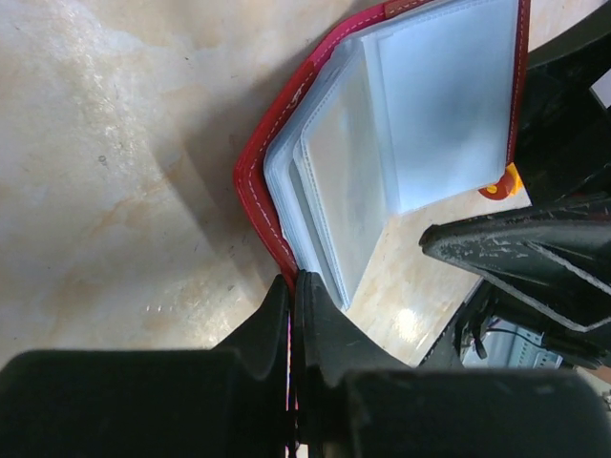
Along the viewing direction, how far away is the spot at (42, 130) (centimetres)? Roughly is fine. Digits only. 9
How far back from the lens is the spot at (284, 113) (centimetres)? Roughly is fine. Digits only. 13
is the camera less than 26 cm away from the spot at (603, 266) yes
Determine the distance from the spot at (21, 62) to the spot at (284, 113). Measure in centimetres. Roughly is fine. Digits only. 7
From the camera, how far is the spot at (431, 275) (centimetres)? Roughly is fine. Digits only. 33
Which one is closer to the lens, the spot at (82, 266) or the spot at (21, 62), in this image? spot at (21, 62)
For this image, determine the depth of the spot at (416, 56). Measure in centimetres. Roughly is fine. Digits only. 16
